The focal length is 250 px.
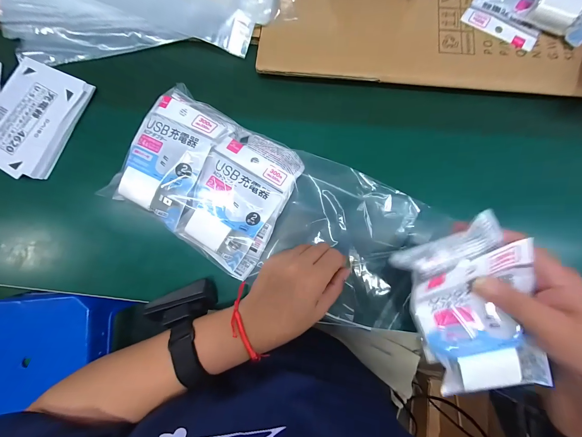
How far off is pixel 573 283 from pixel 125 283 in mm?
980

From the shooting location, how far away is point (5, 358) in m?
0.620

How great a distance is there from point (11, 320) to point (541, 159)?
3.919 feet

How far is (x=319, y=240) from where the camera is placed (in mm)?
312

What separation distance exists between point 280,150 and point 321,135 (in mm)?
135

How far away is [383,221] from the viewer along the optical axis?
289mm

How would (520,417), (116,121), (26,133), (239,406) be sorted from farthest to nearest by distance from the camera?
(116,121), (26,133), (520,417), (239,406)

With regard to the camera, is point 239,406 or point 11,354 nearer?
point 239,406

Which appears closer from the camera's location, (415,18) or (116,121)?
(415,18)

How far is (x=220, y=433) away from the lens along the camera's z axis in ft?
0.636

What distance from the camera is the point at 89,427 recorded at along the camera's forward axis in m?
0.201

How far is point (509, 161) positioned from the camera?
423 millimetres

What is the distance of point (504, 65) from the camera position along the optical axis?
327mm

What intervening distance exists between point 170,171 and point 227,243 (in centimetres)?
9.8

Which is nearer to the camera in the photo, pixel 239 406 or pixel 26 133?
pixel 239 406

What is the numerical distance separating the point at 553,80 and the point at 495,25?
0.103m

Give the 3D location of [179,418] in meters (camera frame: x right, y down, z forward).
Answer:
(-0.088, 0.159, 0.195)

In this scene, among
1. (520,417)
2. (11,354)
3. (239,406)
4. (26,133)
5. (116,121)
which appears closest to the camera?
(239,406)

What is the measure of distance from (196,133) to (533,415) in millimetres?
449

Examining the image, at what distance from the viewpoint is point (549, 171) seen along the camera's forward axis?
1.379 ft

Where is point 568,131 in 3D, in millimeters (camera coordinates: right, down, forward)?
(418, -131, 371)

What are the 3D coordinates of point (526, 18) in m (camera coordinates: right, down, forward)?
(0.312, -0.266, 0.327)

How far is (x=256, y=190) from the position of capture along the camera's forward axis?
10.88 inches
